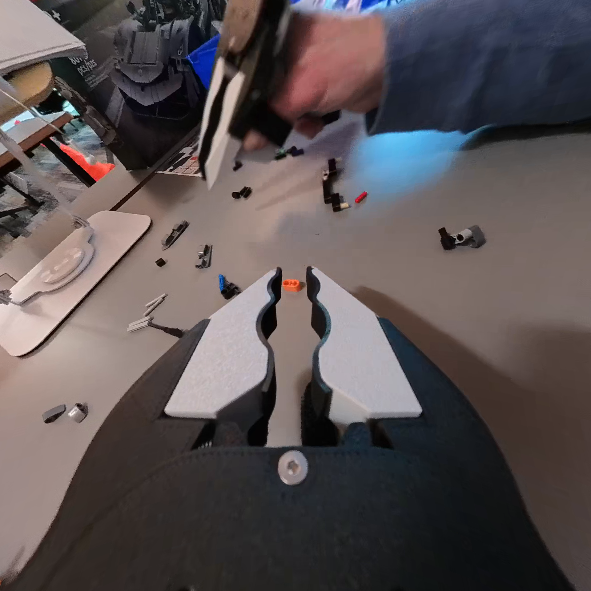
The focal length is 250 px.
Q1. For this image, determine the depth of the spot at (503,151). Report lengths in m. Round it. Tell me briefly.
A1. Estimated at 0.24 metres.

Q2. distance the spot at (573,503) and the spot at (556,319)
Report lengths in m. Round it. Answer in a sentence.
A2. I get 0.09 metres.

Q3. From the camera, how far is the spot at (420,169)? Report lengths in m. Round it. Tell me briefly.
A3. About 0.26 metres.

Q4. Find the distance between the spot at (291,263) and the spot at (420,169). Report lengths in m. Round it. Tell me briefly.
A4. About 0.17 metres.

